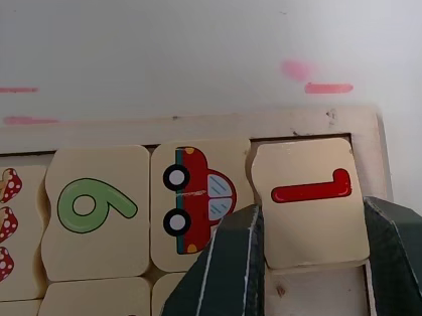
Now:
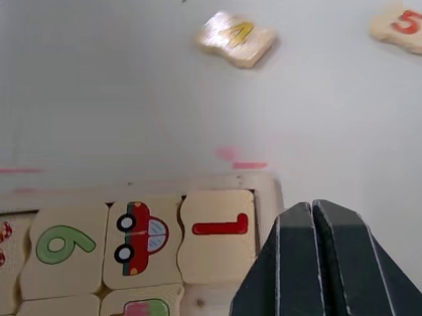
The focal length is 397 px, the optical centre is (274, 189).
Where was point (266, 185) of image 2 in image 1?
[367, 126]
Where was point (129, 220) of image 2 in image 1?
[180, 174]
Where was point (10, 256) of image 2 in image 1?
[24, 218]
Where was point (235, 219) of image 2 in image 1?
[330, 178]
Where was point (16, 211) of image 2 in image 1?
[24, 152]
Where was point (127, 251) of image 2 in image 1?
[180, 219]
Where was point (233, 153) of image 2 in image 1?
[316, 76]
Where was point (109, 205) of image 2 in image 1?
[150, 149]
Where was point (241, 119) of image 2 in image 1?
[326, 23]
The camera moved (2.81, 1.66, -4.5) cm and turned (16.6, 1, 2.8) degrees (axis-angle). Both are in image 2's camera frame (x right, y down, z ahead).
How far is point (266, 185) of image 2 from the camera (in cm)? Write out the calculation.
Same point in image 1: (367, 126)
Lens distortion: small
With the camera's turn undone = (367, 126) rotated by (-16.6, -1, -2.8) degrees = (359, 238)
Parallax in x = 359 - 266 = 93 px
Pixels from centre = 359 - 274 = 85 px
Depth = (focal length · move right - pixels from centre · move ahead) / parallax = (397 · 2.81 - 85 · (-4.5)) / 93 = (1115.57 - (-382.5)) / 93 = 1498.07 / 93 = 16.1 cm
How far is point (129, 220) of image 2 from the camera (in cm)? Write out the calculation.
Same point in image 1: (180, 174)
Lens distortion: small
With the camera's turn undone = (180, 174) rotated by (-16.6, -1, -2.8) degrees = (172, 296)
Parallax in y = 296 - 220 = 76 px
Pixels from centre = 296 - 189 = 107 px
Depth = (focal length · move down - pixels from centre · move ahead) / parallax = (397 · 1.66 - 107 · (-4.5)) / 76 = (659.02 - (-481.5)) / 76 = 1140.52 / 76 = 15.0 cm
